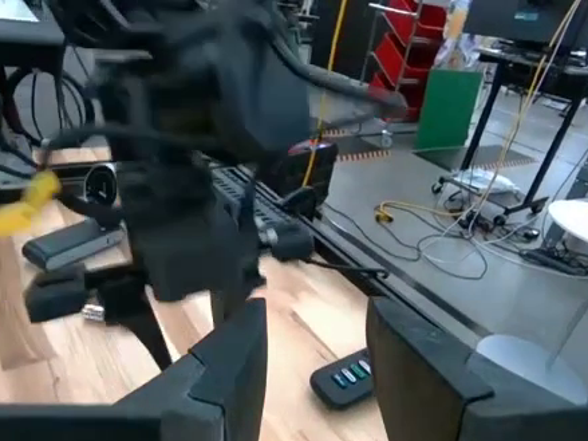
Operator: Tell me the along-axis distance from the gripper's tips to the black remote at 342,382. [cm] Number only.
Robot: 19.7
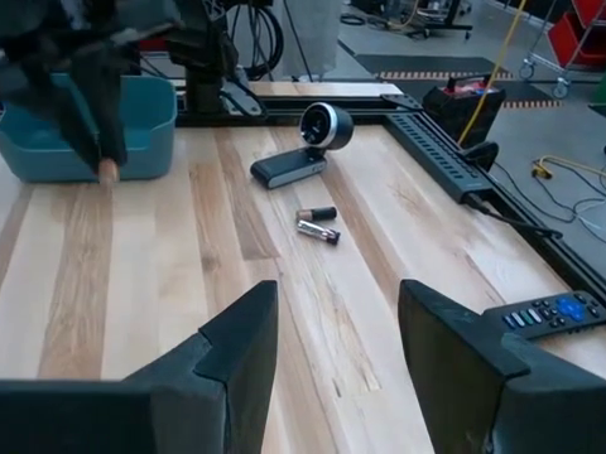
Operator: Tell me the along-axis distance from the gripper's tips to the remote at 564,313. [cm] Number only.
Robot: 25.5
